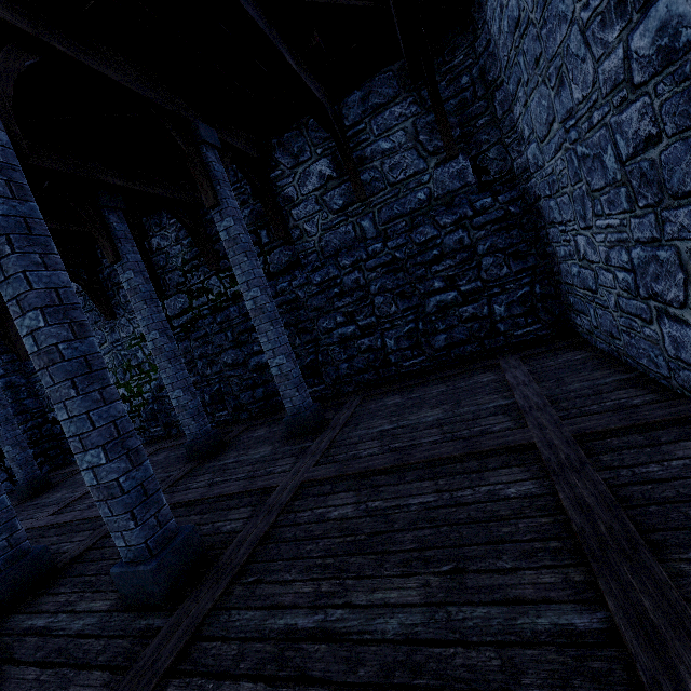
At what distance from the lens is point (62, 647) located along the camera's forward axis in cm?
289

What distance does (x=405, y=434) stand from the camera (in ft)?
15.2

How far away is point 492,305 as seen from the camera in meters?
6.60

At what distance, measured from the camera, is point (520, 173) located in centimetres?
618

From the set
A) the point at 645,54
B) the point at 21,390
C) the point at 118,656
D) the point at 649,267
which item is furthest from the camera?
the point at 21,390

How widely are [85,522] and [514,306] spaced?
27.3 feet

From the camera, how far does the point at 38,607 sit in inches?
143

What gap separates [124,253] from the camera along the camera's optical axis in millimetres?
6543

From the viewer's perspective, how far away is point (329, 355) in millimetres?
7863

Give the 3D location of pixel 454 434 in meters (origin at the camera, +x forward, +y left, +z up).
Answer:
(4.13, -1.30, -1.07)

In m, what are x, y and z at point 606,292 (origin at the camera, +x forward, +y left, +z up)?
(4.31, -3.25, 0.67)

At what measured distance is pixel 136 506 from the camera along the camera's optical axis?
3.01 metres

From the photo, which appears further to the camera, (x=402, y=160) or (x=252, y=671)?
(x=402, y=160)

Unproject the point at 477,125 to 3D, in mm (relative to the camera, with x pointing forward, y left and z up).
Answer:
(6531, -2500, 4153)

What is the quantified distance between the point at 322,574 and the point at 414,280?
563cm

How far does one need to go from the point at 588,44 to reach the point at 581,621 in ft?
14.1

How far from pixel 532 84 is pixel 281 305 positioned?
231 inches

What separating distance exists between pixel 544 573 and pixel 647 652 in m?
0.56

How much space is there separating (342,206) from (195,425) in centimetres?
552

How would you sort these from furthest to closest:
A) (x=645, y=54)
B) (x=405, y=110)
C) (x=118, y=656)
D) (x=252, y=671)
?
1. (x=405, y=110)
2. (x=118, y=656)
3. (x=645, y=54)
4. (x=252, y=671)

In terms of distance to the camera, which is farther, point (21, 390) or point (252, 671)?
point (21, 390)

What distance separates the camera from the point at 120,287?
10062mm
